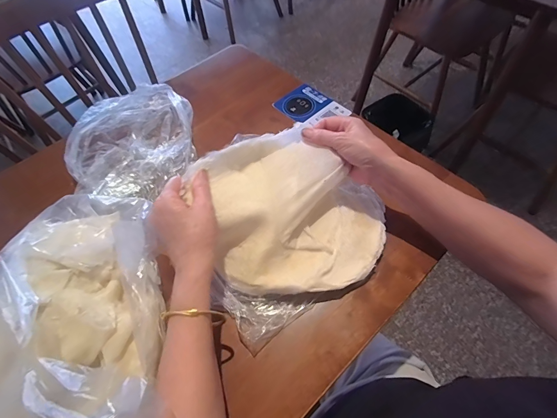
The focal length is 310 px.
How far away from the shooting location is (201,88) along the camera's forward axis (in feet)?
2.062

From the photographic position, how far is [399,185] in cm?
37.9

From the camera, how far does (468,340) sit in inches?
40.55

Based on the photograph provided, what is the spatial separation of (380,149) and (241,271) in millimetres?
228

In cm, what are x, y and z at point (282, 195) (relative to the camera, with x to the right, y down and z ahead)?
(0.5, -1.7, 39.0)

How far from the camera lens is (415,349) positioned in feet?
3.356

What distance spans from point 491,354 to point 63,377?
120.3 centimetres

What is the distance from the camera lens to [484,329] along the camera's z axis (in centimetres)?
104.7

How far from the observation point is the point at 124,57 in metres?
0.776

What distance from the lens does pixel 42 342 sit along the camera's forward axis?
29.5cm

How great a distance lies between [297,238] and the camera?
1.331ft

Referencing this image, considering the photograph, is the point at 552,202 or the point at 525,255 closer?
the point at 525,255

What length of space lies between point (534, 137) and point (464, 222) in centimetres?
141.3

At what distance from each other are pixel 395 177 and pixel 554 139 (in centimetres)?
142.0

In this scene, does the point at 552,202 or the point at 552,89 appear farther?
the point at 552,202

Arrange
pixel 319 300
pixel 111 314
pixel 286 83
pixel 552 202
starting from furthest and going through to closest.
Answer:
pixel 552 202 > pixel 286 83 > pixel 319 300 > pixel 111 314

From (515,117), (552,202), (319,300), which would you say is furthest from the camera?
(515,117)

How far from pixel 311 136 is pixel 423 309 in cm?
93.4

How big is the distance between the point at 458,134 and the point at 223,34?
159.4 cm

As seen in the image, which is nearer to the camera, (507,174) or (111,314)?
(111,314)

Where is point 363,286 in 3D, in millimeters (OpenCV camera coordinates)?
(109, 99, 395)

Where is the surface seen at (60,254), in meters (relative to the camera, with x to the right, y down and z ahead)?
(-0.242, 0.051, 0.345)

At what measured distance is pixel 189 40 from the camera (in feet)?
7.074
